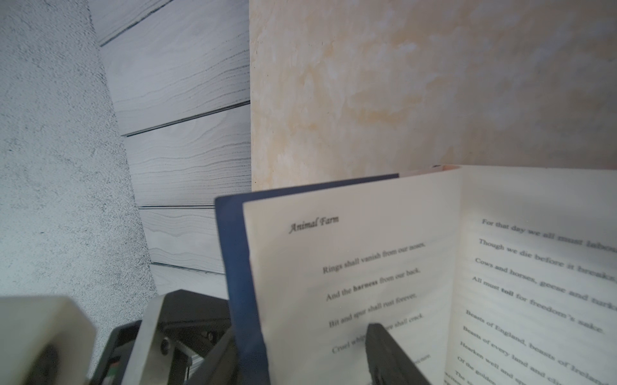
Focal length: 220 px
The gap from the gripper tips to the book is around 95mm.
